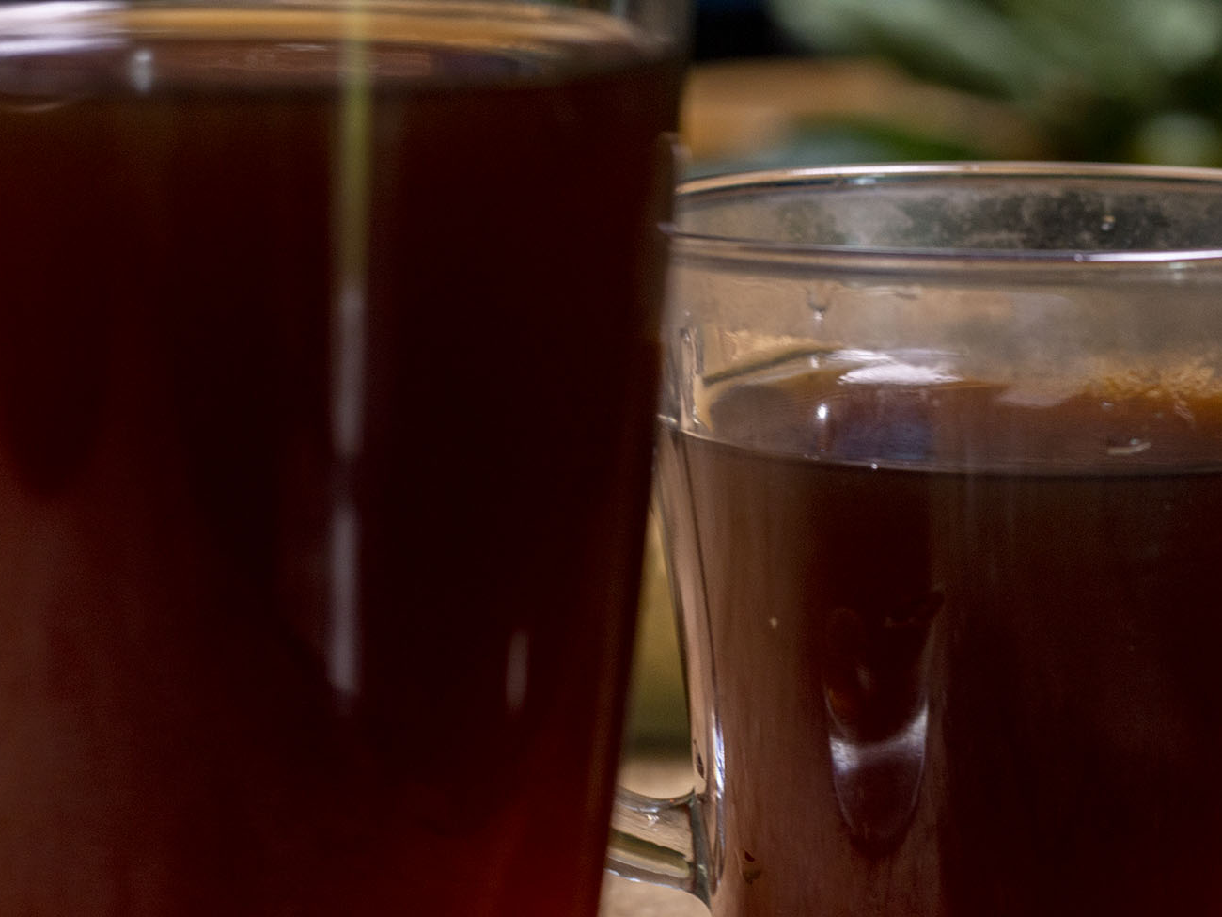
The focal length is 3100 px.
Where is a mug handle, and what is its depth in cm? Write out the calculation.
Position in the image: (661, 842)
Endpoints: (616, 805), (708, 879)
Span in the image = sqrt((708 - 616)**2 + (879 - 805)**2) = 118 px
Real span ~ 1.3 cm
Depth = focal length * real span / span in the image = 3100 * 1.3 / 118 = 34.2 cm
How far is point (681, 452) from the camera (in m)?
0.339
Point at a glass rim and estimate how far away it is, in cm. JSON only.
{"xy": [879, 259], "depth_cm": 31.3}
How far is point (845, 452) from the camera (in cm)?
32.1
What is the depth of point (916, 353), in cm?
32.2
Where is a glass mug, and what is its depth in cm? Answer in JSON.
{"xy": [1016, 612], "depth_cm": 31.7}
